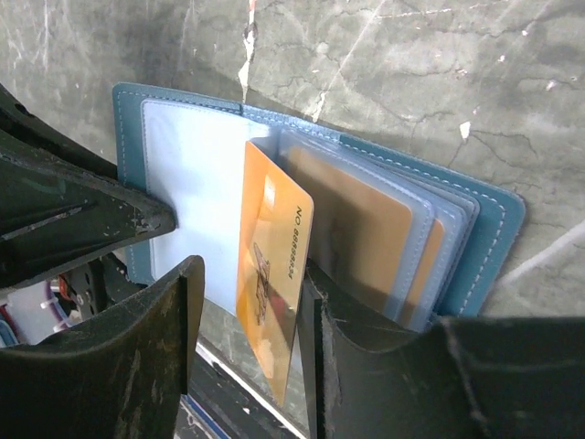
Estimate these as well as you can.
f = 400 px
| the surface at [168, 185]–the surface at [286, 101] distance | 3 inches |
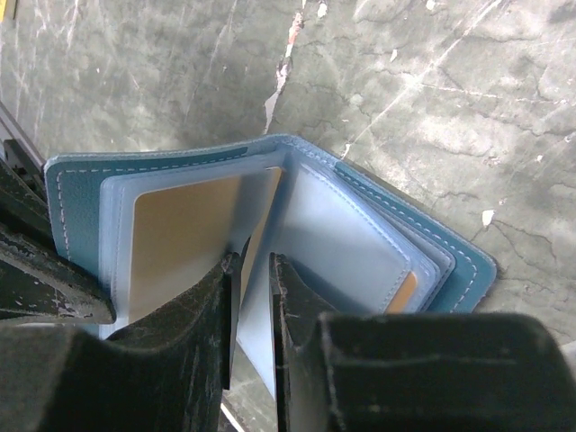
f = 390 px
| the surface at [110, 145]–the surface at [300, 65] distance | 6 inches |
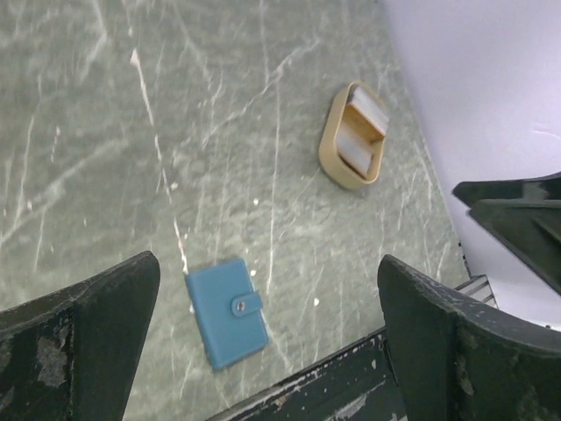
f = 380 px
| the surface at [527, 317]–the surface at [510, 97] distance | 17 inches |
